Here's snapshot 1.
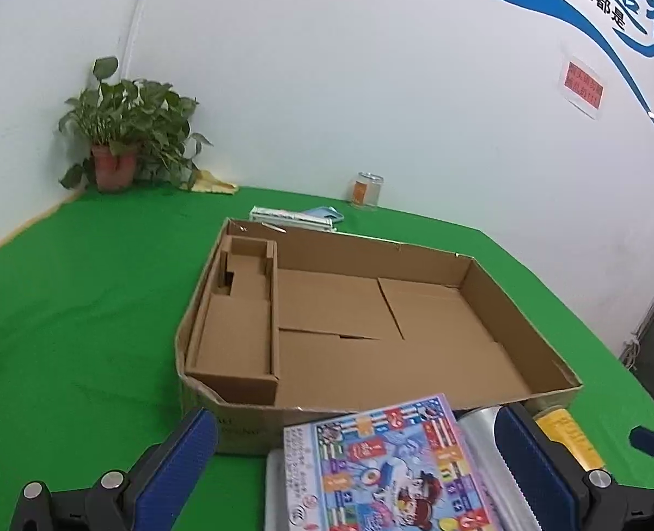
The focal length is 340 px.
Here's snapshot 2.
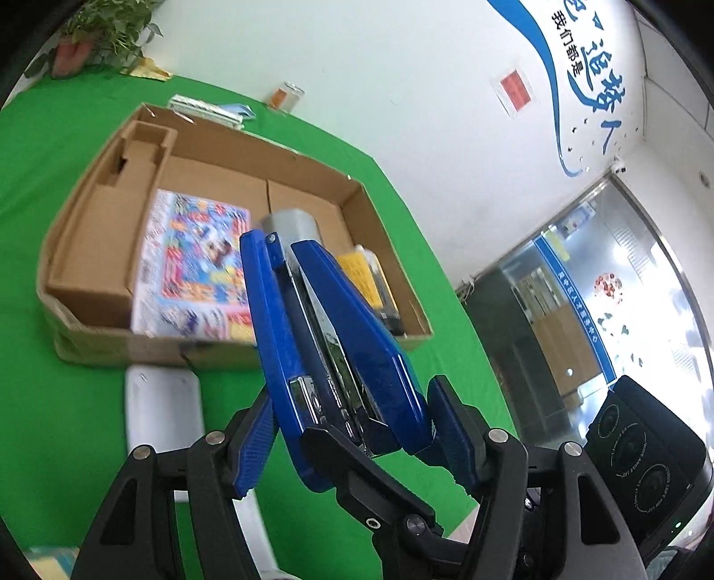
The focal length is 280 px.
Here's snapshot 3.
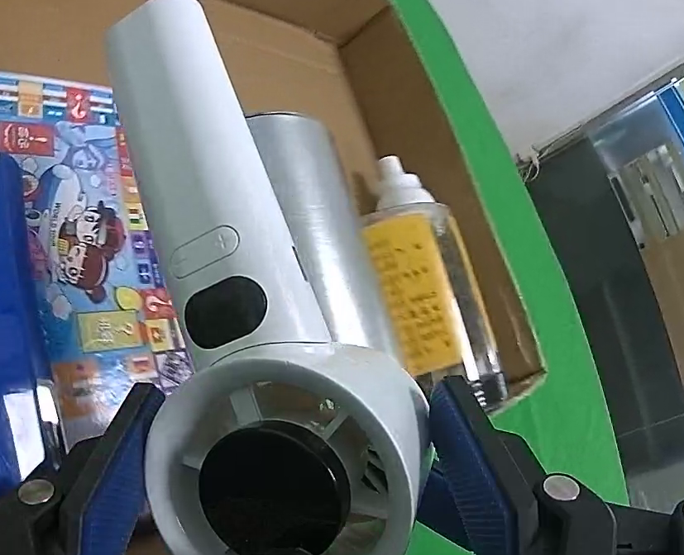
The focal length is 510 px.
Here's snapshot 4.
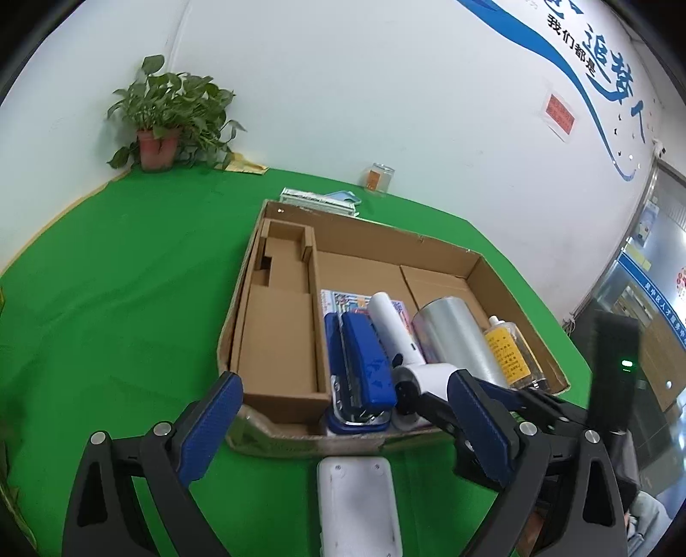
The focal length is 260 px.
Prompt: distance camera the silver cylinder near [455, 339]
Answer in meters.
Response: Roughly 0.302 metres.

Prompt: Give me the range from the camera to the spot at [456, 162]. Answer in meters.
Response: 0.894 metres.

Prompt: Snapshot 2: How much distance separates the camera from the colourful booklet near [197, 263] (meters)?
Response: It's about 0.253 metres away.

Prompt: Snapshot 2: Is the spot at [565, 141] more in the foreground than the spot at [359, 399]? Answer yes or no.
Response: No

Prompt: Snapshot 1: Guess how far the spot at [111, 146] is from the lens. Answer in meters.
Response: Somewhere near 0.680 metres.

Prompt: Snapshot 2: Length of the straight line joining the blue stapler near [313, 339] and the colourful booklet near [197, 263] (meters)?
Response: Approximately 0.203 metres.

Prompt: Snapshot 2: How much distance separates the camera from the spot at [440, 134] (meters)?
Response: The camera is 1.079 metres from the spot at [440, 134].

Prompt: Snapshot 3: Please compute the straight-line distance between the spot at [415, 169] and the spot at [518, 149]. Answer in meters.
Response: Somewhere around 2.464 metres.

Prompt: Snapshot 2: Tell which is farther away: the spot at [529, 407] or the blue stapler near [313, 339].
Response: The spot at [529, 407] is farther.

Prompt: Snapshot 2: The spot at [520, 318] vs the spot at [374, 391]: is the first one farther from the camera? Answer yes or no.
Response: Yes

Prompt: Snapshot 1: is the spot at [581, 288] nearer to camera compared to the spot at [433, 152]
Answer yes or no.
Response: No

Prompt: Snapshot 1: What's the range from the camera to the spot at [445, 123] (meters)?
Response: About 0.989 metres from the camera.

